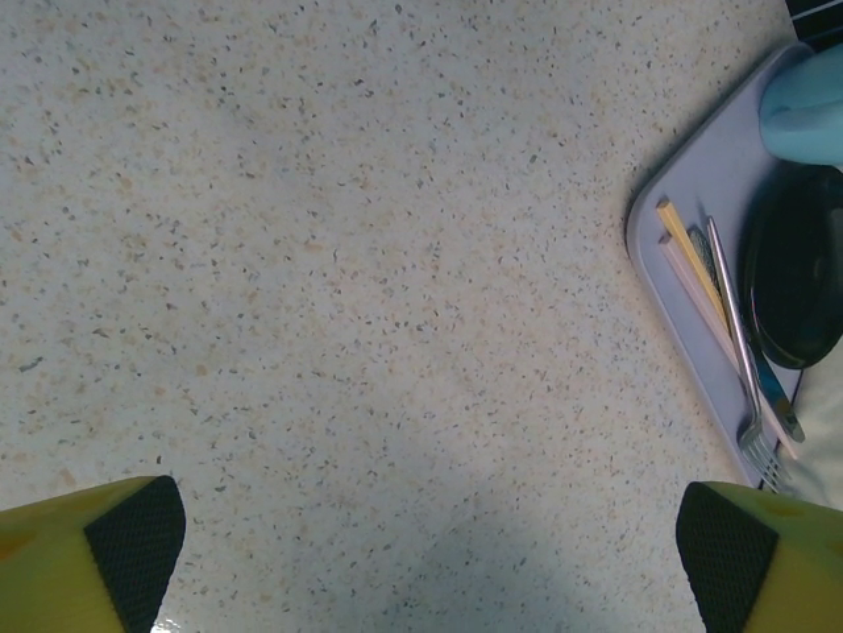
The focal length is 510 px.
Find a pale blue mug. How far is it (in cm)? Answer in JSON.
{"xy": [806, 106], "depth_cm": 31.8}
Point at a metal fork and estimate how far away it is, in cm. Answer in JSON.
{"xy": [738, 350], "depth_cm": 35.5}
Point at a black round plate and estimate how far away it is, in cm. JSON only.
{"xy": [797, 277], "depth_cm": 38.1}
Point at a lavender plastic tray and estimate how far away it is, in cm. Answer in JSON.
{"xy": [711, 172], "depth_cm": 33.3}
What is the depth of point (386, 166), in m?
0.236
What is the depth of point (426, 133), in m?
0.243
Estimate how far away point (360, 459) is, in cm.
24.8
